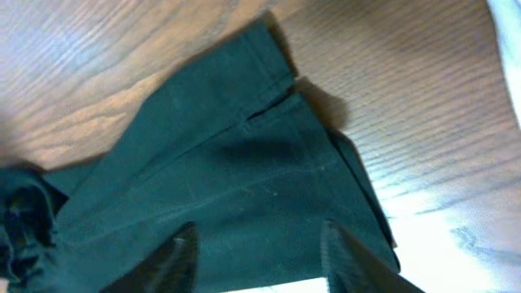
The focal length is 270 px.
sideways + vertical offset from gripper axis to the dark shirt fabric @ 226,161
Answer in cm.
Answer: You'd move 3 centimeters to the left and 3 centimeters down.
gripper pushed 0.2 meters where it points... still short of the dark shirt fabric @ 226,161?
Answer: no
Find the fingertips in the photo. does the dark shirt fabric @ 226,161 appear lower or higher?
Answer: In the photo, the dark shirt fabric @ 226,161 appears higher than the fingertips.
